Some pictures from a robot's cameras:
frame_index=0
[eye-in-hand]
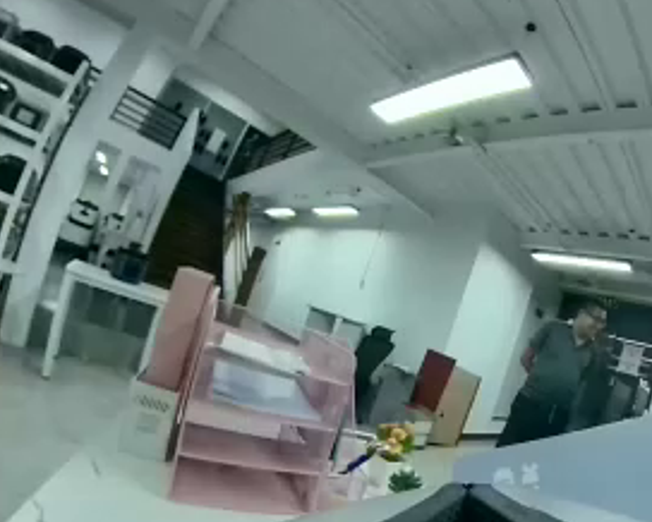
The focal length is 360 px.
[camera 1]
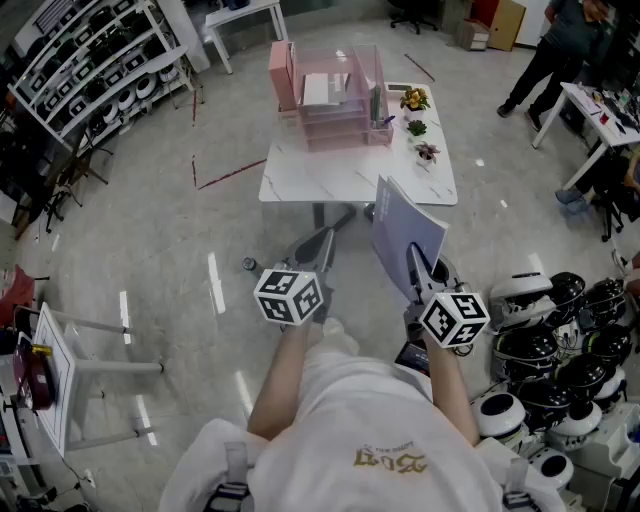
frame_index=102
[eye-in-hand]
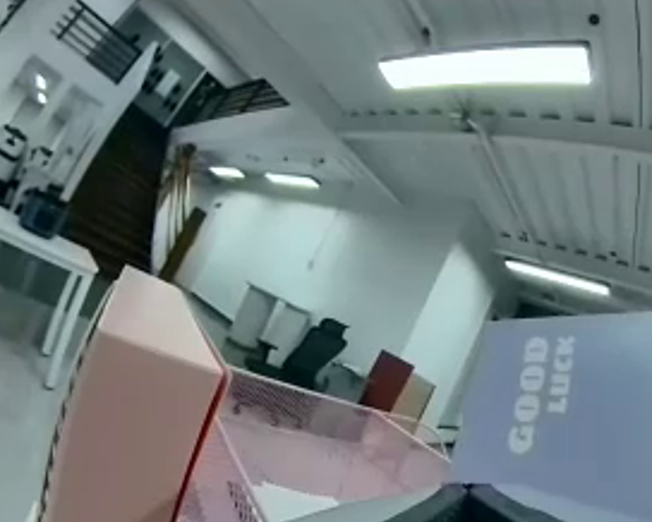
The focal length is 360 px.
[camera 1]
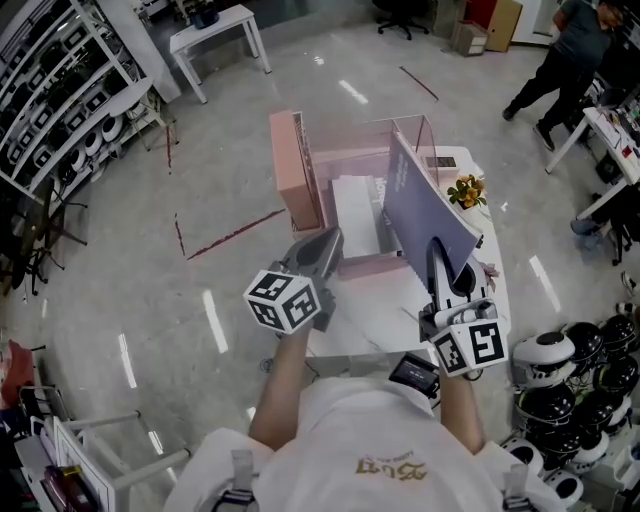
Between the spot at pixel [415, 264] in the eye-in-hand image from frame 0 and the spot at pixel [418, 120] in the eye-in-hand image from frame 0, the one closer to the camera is the spot at pixel [418, 120] in the eye-in-hand image from frame 0.
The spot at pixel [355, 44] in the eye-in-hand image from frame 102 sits 2.5 meters from the camera.
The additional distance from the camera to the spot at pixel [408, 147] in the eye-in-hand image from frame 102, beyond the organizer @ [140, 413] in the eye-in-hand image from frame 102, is 3.3 meters.
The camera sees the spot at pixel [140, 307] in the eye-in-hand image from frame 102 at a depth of 0.2 meters.
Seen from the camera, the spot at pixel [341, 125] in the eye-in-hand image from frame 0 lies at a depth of 3.8 meters.
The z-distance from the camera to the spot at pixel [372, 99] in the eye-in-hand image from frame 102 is 3.1 meters.
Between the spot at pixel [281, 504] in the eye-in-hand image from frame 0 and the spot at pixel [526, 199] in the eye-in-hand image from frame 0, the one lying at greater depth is the spot at pixel [526, 199] in the eye-in-hand image from frame 0.
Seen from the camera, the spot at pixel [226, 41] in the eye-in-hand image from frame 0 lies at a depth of 3.2 meters.
